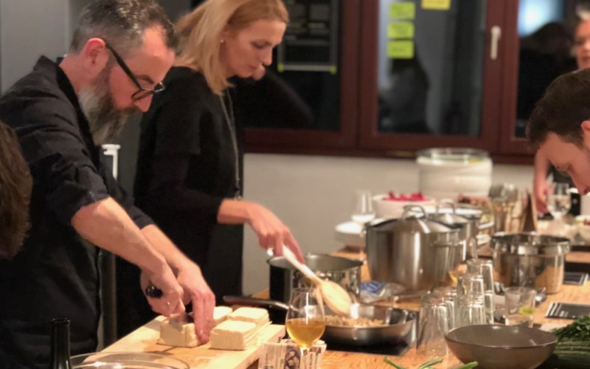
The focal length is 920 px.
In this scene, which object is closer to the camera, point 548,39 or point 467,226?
point 467,226

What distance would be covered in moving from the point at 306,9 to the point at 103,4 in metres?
3.17

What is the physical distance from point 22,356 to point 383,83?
3.48 metres

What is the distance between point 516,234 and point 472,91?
2.29 meters

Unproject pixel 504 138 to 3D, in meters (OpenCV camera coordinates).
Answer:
(1.15, -0.25, 5.02)

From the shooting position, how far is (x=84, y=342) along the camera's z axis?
6.98 ft

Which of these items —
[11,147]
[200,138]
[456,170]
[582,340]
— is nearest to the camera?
[11,147]

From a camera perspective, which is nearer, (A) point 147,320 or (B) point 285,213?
(A) point 147,320

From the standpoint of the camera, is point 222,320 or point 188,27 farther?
point 188,27

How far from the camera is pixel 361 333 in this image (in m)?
2.11

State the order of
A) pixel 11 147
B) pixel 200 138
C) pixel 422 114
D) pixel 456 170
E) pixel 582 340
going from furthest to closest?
pixel 422 114
pixel 456 170
pixel 200 138
pixel 582 340
pixel 11 147

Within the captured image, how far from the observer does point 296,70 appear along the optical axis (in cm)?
525

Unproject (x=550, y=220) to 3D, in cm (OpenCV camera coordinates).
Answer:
(111, 15, 397)

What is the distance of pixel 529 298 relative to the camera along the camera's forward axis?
7.79 feet

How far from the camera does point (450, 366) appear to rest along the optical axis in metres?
1.97

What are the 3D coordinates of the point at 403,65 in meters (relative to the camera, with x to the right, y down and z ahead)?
(0.61, -0.67, 5.15)

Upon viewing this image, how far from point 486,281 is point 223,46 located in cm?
117

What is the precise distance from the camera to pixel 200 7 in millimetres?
2943

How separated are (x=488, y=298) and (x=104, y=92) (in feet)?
3.49

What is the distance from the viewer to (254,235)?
5.38 m

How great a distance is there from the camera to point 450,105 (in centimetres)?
516

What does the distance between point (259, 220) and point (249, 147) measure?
265cm

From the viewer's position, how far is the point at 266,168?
529 cm
